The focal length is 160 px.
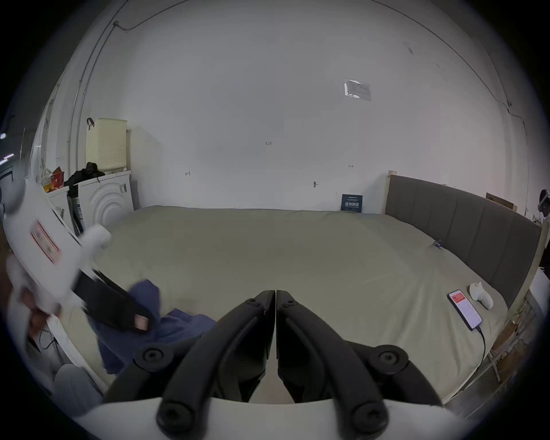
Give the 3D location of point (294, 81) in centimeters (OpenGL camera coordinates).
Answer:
(13.8, 99.6, -88.5)

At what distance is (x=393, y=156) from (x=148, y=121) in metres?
2.104

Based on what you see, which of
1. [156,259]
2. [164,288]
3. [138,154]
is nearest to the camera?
[164,288]

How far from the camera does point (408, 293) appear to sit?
32.3cm

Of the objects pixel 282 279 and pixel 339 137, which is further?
pixel 339 137

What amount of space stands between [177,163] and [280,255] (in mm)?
1135

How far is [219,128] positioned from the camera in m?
1.020

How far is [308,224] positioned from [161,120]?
1428 millimetres

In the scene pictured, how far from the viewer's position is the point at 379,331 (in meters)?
0.246

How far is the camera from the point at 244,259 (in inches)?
20.22

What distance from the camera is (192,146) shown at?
3.494 ft

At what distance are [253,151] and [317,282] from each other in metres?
0.965

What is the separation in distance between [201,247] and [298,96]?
1133mm

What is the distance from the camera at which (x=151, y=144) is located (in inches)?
41.39

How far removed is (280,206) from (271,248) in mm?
637

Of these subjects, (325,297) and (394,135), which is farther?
(394,135)

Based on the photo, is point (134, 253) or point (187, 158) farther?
point (187, 158)

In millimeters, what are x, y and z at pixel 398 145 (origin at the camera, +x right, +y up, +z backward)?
(1012, 609, -988)

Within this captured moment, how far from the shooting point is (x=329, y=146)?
40.87 inches

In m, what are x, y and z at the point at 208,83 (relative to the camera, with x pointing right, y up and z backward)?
(-0.510, 1.054, -0.889)

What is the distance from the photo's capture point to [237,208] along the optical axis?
116.8 cm

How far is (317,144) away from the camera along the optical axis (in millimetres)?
1039

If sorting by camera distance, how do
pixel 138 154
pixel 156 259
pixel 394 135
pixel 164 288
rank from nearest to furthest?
1. pixel 164 288
2. pixel 156 259
3. pixel 394 135
4. pixel 138 154
